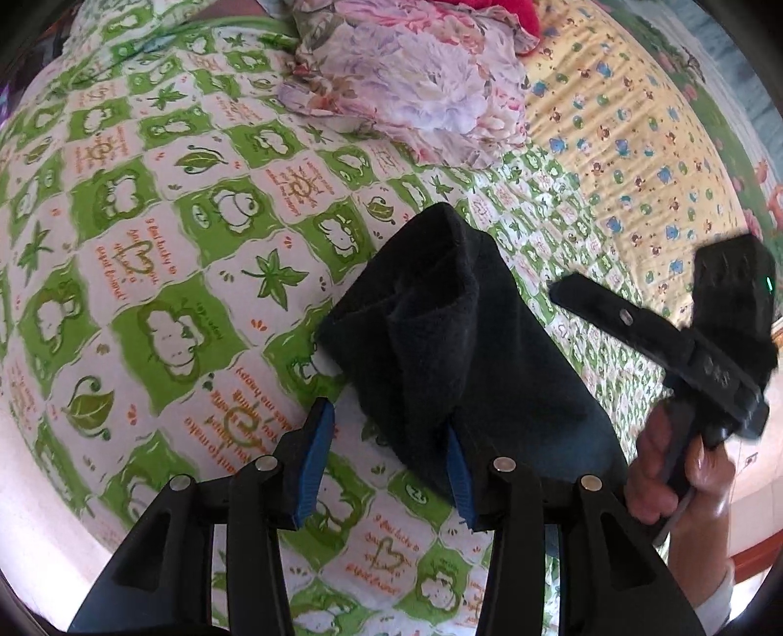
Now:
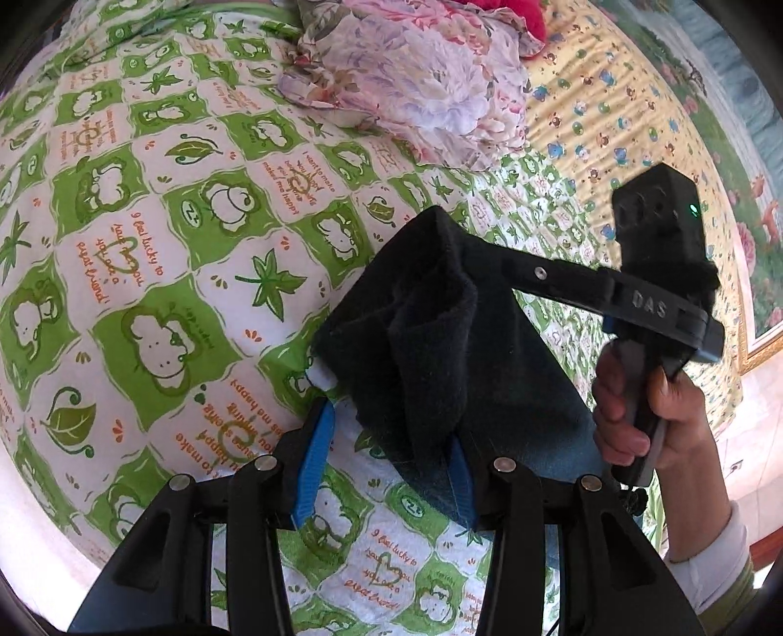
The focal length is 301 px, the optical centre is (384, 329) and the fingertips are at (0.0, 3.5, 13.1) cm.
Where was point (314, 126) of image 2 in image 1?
[314, 133]
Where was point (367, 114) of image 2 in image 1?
[364, 119]
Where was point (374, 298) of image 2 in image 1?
[375, 292]
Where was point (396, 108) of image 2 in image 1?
[393, 111]
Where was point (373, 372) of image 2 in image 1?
[371, 358]
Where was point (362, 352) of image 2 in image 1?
[363, 344]
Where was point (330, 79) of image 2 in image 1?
[328, 87]
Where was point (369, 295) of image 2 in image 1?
[370, 289]
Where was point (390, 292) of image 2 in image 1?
[392, 287]
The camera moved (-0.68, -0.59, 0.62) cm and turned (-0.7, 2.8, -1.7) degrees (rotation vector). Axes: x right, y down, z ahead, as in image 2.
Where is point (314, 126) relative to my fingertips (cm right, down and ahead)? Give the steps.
Match in image 1: (314, 133)
Lens distortion: large, but it has little effect on this depth
With the camera's turn undone = (314, 133) rotated by (0.7, -2.8, 1.7) degrees = (304, 123)
Disparity in x = 304 - 314 = -10 px
Pixels from centre = 304 - 384 = -80 px
Depth = (focal length * move right - pixels from centre * move ahead) / disparity = (301 * (-0.68) - (-80) * 0.62) / (-10) = (-204.68 - (-49.6)) / (-10) = -155.08 / (-10) = 15.5 cm
Right of the camera ~ -4.4 cm
Down from the camera ~ -12.8 cm
Offset = (right, down, depth) - fingertips = (-4.4, -12.8, 15.5) - (0.0, 3.5, 13.1) = (-4.4, -16.3, 2.4) cm
Between the fingers? no
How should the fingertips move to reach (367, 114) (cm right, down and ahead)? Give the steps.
Match in image 1: (364, 119)
Lens distortion: too large to triangulate
Estimated depth ~ 18.8 cm
Right of the camera ~ -1.3 cm
Down from the camera ~ -16.5 cm
Offset = (right, down, depth) - fingertips = (-1.3, -16.5, 18.8) - (0.0, 3.5, 13.1) = (-1.3, -20.0, 5.7) cm
Between the fingers? no
